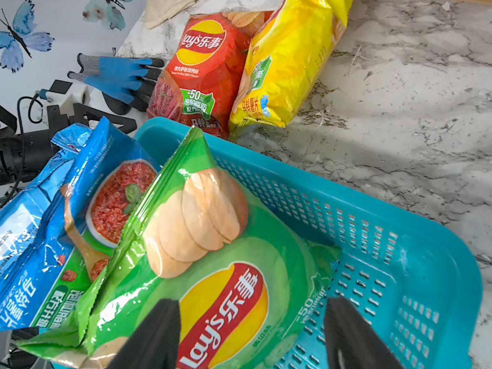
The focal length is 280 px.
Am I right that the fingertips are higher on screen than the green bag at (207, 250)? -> no
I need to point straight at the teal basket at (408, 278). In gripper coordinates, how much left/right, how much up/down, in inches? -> right 5.6 inches / down 4.4 inches
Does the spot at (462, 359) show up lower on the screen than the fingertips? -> yes
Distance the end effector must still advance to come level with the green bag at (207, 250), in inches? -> 2.6 inches
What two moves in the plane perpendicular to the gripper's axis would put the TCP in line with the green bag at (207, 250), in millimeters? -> left 24 millimeters / down 36 millimeters
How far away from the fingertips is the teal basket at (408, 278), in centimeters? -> 21.6 centimeters
